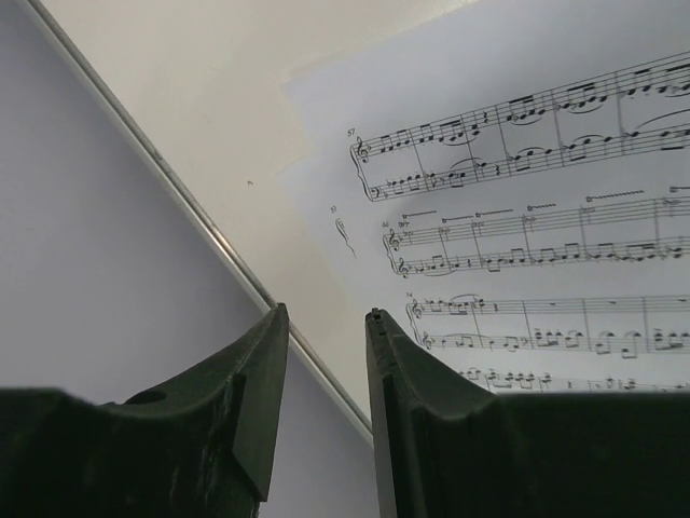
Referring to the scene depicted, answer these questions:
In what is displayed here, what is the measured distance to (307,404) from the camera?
0.33 metres

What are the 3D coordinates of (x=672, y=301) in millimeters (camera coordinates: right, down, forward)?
(124, 14, 160)

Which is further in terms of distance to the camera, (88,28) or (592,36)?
(88,28)

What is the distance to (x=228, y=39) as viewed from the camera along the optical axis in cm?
19.5

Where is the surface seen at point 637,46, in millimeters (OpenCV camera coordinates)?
(89, -66, 128)

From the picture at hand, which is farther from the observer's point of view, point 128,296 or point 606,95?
point 128,296

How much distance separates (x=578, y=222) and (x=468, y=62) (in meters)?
0.07

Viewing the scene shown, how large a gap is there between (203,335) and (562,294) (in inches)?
9.01

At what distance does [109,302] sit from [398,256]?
18.5 centimetres

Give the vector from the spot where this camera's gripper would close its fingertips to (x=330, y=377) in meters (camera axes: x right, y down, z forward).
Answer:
(-0.006, 0.061, 0.148)

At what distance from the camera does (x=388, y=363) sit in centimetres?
9.3

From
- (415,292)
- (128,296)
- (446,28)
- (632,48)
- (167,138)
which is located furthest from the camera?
(128,296)

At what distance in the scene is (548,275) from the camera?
7.02 inches

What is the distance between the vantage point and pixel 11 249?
0.24 m

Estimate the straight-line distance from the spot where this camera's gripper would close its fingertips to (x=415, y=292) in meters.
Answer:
0.08

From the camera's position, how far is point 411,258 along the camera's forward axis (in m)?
0.21

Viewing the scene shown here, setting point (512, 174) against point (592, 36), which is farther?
point (512, 174)

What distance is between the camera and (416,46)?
6.21 inches

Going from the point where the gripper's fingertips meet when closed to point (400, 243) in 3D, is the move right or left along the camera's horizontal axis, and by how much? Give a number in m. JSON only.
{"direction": "right", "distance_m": 0.032}

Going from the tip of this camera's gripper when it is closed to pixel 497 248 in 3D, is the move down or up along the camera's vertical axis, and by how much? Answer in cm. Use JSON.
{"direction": "up", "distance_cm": 2.5}

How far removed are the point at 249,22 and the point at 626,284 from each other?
0.19 meters

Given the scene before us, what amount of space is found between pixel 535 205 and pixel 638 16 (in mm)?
67

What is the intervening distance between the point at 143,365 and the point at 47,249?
90 millimetres

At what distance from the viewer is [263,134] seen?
21.3cm

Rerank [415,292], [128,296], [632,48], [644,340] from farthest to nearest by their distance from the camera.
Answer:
[128,296]
[415,292]
[644,340]
[632,48]

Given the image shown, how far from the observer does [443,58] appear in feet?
0.51

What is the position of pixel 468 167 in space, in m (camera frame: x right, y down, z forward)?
(0.049, -0.039, 0.172)
